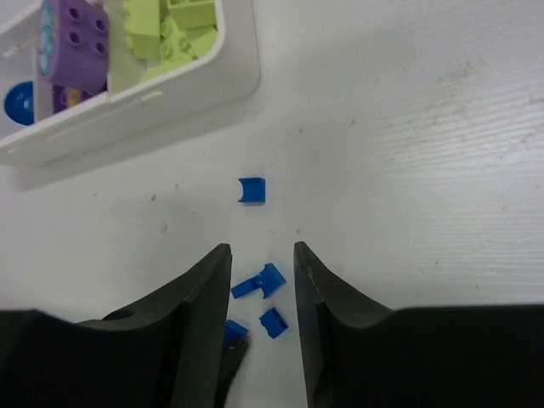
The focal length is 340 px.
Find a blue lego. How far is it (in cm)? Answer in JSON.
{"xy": [273, 320], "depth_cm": 20.8}
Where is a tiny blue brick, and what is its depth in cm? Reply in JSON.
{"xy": [235, 331], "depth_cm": 21.8}
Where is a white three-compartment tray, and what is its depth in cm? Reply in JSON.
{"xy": [133, 106], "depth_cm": 21.6}
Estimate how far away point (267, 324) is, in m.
0.209
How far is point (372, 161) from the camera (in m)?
0.193
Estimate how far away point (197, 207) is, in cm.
24.5
